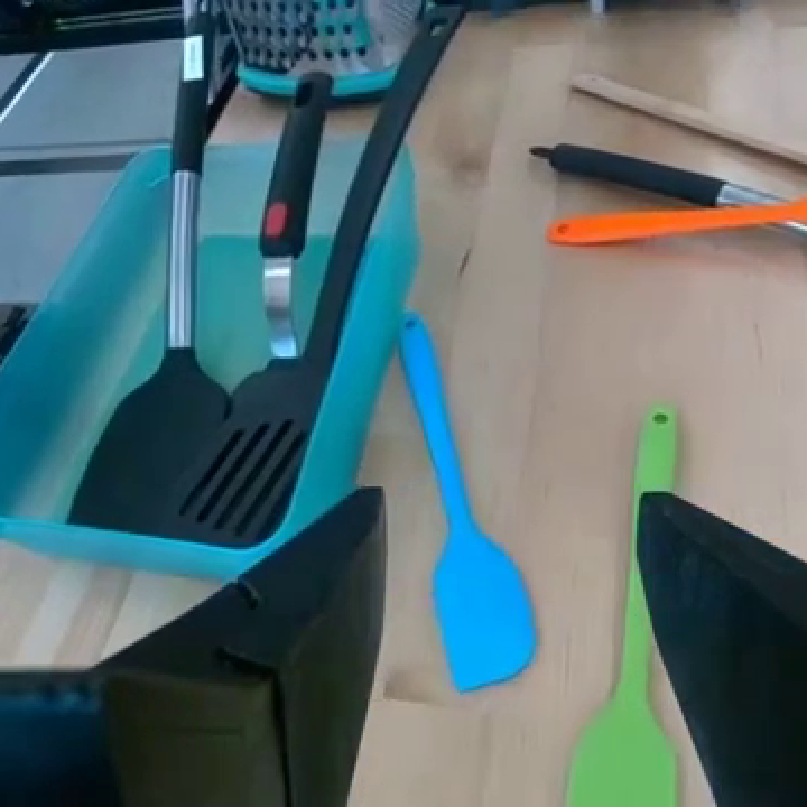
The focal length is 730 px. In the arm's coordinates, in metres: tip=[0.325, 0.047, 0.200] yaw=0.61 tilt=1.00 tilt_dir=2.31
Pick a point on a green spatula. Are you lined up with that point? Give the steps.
Green spatula: at (626, 770)
Spot straight below the gripper: (587, 765)
Offset right in the image ≈ 0.015 m
Offset up in the image ≈ -0.002 m
Image right, in the arm's axes = (cos(yaw), sin(yaw)) = (cos(0.61), sin(0.61)) = (0.820, 0.573)
Image up, in the arm's axes = (-sin(yaw), cos(yaw)) = (-0.573, 0.820)
Move = offset right × image right + offset up × image up = 0.015 × (0.820, 0.573) + (-0.002) × (-0.573, 0.820) = (0.013, 0.007) m
Goal = tip + move = (0.325, 0.047) + (0.013, 0.007) = (0.338, 0.054) m
Length of the move = √(0.013² + 0.007²) = 0.015 m
Lined up (within 0.02 m)? 0.015 < 0.02, so yes
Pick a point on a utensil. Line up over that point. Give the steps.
Utensil: at (483, 601)
Spot straight below the gripper: (587, 765)
Offset right in the image ≈ -0.038 m
Offset up in the image ≈ 0.066 m
Image right, in the arm's axes = (cos(yaw), sin(yaw)) = (cos(0.61), sin(0.61)) = (0.820, 0.573)
Image up, in the arm's axes = (-sin(yaw), cos(yaw)) = (-0.573, 0.820)
Move = offset right × image right + offset up × image up = -0.038 × (0.820, 0.573) + 0.066 × (-0.573, 0.820) = (-0.069, 0.032) m
Goal = tip + move = (0.325, 0.047) + (-0.069, 0.032) = (0.256, 0.079) m
Length of the move = √((-0.069)² + 0.032²) = 0.076 m
Already lined up (within 0.02 m)? 0.076 ≥ 0.02, so no
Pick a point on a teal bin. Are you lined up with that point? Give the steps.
Teal bin: at (3, 480)
Spot straight below the gripper: (587, 765)
Offset right in the image ≈ -0.288 m
Offset up in the image ≈ 0.139 m
Image right, in the arm's axes = (cos(yaw), sin(yaw)) = (cos(0.61), sin(0.61)) = (0.820, 0.573)
Image up, in the arm's axes = (-sin(yaw), cos(yaw)) = (-0.573, 0.820)
Move = offset right × image right + offset up × image up = -0.288 × (0.820, 0.573) + 0.139 × (-0.573, 0.820) = (-0.316, -0.051) m
Goal = tip + move = (0.325, 0.047) + (-0.316, -0.051) = (0.009, -0.004) m
Length of the move = √((-0.316)² + (-0.051)²) = 0.320 m
Lined up (within 0.02 m)? 0.320 ≥ 0.02, so no
